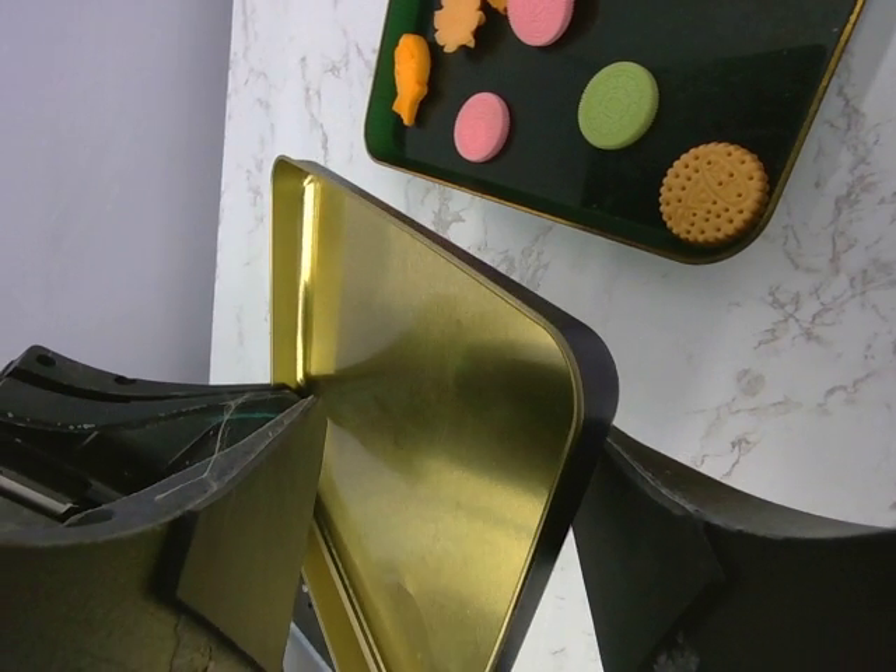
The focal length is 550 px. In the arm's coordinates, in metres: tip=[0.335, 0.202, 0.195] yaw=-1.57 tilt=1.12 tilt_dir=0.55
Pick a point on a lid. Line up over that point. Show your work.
Lid: at (468, 395)
Spot straight below the gripper: (449, 412)
Gap right in the image ≈ 0.009 m
Gap up in the image ≈ 0.005 m
Image right, in the arm's axes = (cos(yaw), sin(yaw)) = (cos(-1.57), sin(-1.57)) = (0.001, -1.000)
Image up, in the arm's axes = (-sin(yaw), cos(yaw)) = (1.000, 0.001)
Move = gap right × image right + gap up × image up = 0.009 × (0.001, -1.000) + 0.005 × (1.000, 0.001) = (0.005, -0.009) m
Target = tip + move = (0.335, 0.202) + (0.005, -0.009) = (0.340, 0.193) m
Length of the move = √(0.005² + (-0.009)²) = 0.010 m
Already lined up (within 0.02 m)? 0.010 < 0.02, so yes
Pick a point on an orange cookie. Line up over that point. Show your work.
Orange cookie: at (714, 195)
Spot straight below the gripper: (449, 412)
Gap right in the image ≈ 0.012 m
Gap up in the image ≈ 0.087 m
Image right, in the arm's axes = (cos(yaw), sin(yaw)) = (cos(-1.57), sin(-1.57)) = (0.001, -1.000)
Image up, in the arm's axes = (-sin(yaw), cos(yaw)) = (1.000, 0.001)
Move = gap right × image right + gap up × image up = 0.012 × (0.001, -1.000) + 0.087 × (1.000, 0.001) = (0.087, -0.012) m
Target = tip + move = (0.335, 0.202) + (0.087, -0.012) = (0.422, 0.190) m
Length of the move = √(0.087² + (-0.012)²) = 0.088 m
Already lined up (within 0.02 m)? 0.088 ≥ 0.02, so no
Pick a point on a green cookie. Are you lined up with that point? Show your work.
Green cookie: at (620, 98)
Spot straight below the gripper: (449, 412)
Gap right in the image ≈ -0.034 m (measured in the arm's xy plane; from this camera angle, the point appears right of the landing spot)
Gap up in the image ≈ 0.148 m
Image right, in the arm's axes = (cos(yaw), sin(yaw)) = (cos(-1.57), sin(-1.57)) = (0.001, -1.000)
Image up, in the arm's axes = (-sin(yaw), cos(yaw)) = (1.000, 0.001)
Move = gap right × image right + gap up × image up = -0.034 × (0.001, -1.000) + 0.148 × (1.000, 0.001) = (0.148, 0.034) m
Target = tip + move = (0.335, 0.202) + (0.148, 0.034) = (0.483, 0.236) m
Length of the move = √(0.148² + 0.034²) = 0.152 m
Lined up (within 0.02 m)? 0.152 ≥ 0.02, so no
